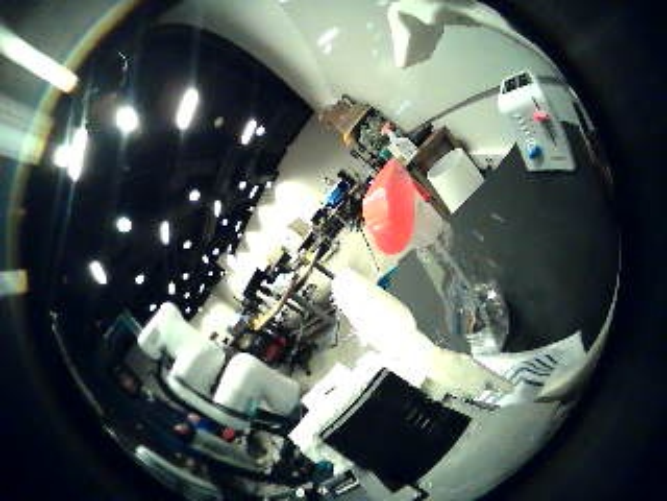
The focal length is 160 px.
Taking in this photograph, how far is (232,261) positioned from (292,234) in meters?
3.659

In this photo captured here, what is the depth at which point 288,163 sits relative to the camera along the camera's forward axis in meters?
5.605

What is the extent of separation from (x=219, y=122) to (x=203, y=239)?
3.892m

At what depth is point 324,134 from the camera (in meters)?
4.920

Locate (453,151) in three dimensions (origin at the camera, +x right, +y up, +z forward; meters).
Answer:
(0.750, 0.591, 0.710)

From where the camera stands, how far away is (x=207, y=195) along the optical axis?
3.652 m

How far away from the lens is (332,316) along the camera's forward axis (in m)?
2.231

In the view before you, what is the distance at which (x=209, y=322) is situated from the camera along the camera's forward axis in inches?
221.20

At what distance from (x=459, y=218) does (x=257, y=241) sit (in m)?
7.547

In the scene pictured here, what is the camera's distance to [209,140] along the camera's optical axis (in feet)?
8.263

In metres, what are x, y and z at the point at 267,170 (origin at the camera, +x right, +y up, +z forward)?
(-2.468, 3.026, 5.531)

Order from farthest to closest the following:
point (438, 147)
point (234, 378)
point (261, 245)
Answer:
point (261, 245)
point (438, 147)
point (234, 378)

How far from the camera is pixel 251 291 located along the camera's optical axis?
2.244 m

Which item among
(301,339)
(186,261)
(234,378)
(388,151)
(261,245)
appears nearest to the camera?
(234,378)

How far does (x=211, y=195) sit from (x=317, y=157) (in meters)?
3.765

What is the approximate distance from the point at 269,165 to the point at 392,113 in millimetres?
5444

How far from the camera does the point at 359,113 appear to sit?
149.2cm

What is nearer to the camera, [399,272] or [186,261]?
[399,272]

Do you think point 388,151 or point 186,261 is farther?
point 186,261

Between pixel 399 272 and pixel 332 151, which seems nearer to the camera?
pixel 399 272

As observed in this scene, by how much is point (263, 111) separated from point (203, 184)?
2.546m

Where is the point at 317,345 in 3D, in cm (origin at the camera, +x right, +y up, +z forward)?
(-18.6, -137.0, 199.3)

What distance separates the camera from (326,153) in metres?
5.108
